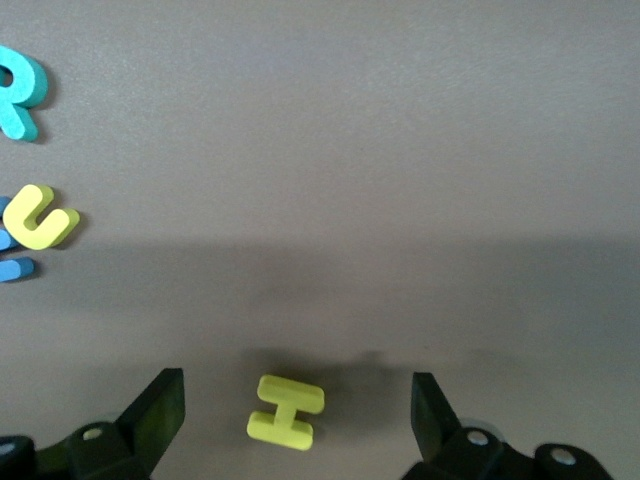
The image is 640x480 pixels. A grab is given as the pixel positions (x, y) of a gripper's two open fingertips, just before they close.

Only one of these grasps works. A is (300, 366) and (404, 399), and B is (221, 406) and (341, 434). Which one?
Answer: B

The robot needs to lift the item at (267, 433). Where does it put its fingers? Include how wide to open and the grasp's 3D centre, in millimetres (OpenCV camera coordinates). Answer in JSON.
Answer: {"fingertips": [[232, 393], [338, 422]], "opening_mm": 52, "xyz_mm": [-17, 78, 183]}

